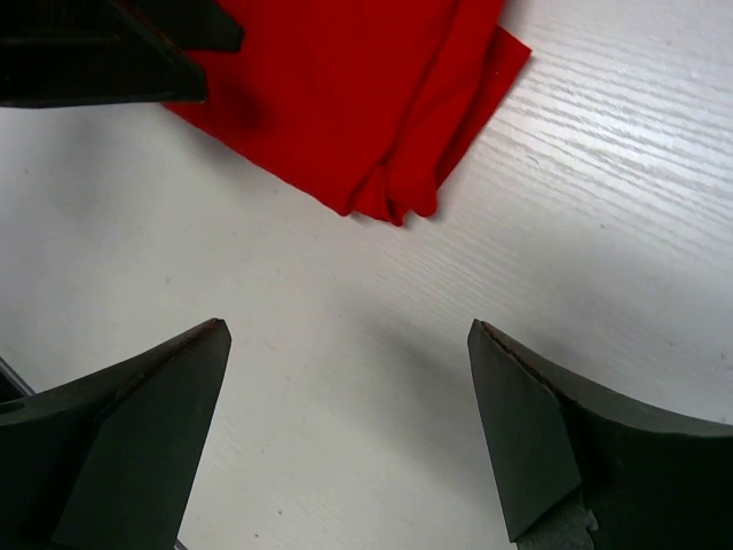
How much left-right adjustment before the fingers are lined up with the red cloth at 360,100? right 0.2 centimetres
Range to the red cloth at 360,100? roughly 23.2 centimetres
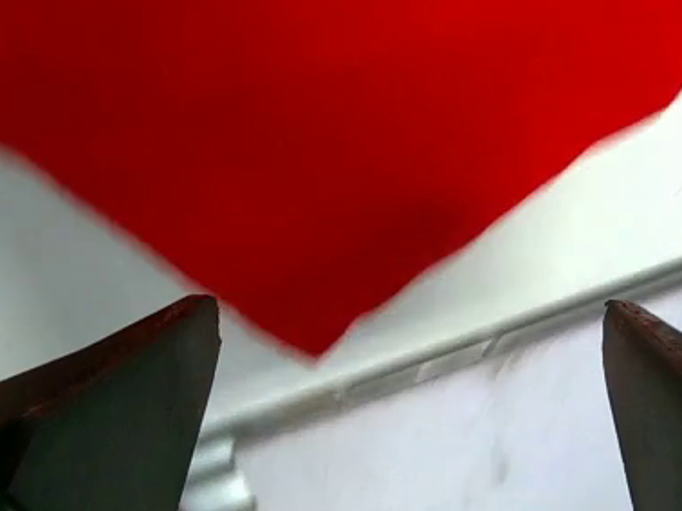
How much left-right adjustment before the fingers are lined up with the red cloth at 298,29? left 2.2 centimetres
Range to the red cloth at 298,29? roughly 14.5 centimetres
